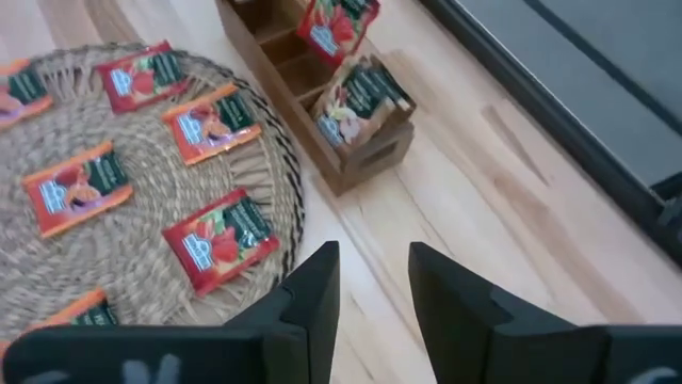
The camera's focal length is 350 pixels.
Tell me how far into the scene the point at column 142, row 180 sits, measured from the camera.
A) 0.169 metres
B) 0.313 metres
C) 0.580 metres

B

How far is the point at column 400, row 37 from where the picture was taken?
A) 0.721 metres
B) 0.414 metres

B

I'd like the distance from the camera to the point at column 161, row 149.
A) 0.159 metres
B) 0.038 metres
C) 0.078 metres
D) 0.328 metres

D

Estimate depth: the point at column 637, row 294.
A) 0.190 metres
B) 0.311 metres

B

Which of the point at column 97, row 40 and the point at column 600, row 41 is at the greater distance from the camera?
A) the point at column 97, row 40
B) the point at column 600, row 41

B

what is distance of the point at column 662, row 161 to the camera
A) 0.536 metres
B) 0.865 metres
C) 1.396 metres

C

